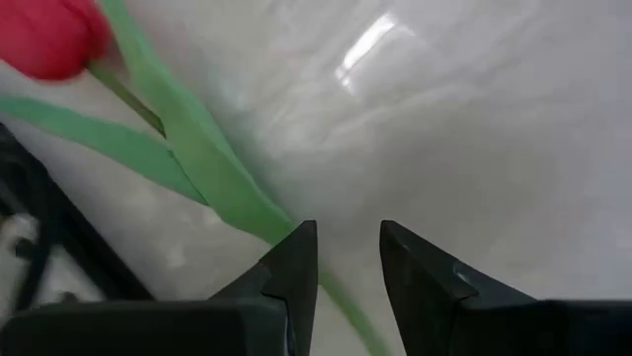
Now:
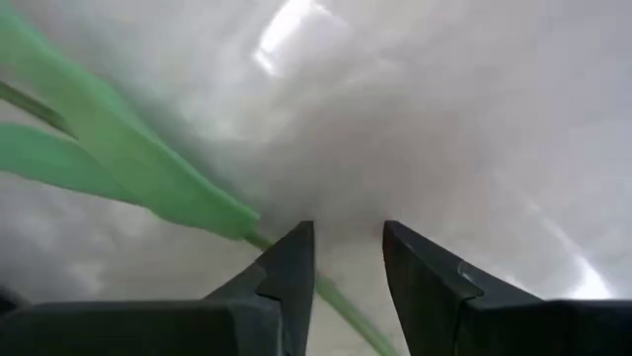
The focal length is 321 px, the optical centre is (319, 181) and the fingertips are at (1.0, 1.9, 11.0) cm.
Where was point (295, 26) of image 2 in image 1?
[377, 45]
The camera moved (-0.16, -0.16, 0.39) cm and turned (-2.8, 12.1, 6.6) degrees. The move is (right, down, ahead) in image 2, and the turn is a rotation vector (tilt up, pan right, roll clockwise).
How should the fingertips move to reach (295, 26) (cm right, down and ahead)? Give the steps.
Match in image 1: (377, 45)
Lens distortion: small
Without the rotation = (377, 45) rotated by (2.8, -12.1, -6.6) degrees = (292, 26)
Shift in x = 292 - 295 = -3 px, too small to triangulate
Estimated depth: about 9.6 cm
Right of the camera = (x - centre x) * depth / focal length = (295 - 319) * 9.6 / 321 = -0.7 cm
Down from the camera = (y - centre y) * depth / focal length = (26 - 181) * 9.6 / 321 = -4.6 cm
From the fingertips = (right, down, depth) - fingertips = (-0.7, -4.6, 9.6) - (1.0, 1.9, 11.0) = (-1.7, -6.5, -1.4) cm
Is that point where the fingertips would close? no
